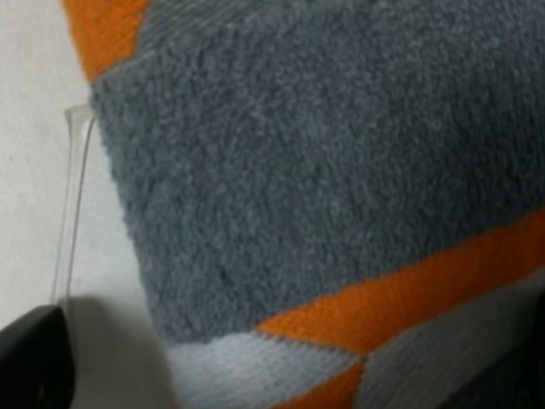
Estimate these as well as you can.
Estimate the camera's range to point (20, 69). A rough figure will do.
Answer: About 0.12 metres
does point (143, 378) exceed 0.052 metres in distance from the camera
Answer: Yep
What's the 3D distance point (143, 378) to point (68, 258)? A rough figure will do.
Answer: About 0.03 metres
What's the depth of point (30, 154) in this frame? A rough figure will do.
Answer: About 0.12 metres
